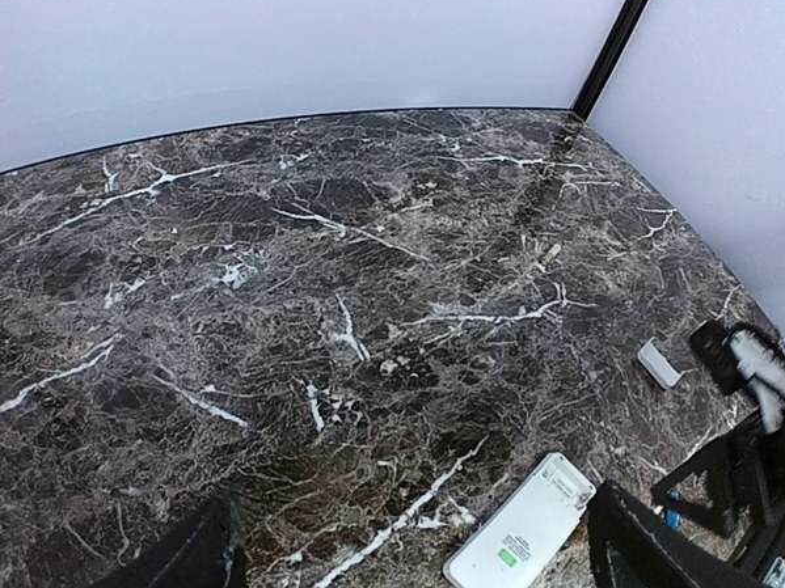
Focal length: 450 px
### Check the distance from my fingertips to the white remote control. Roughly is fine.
0.23 metres, roughly.

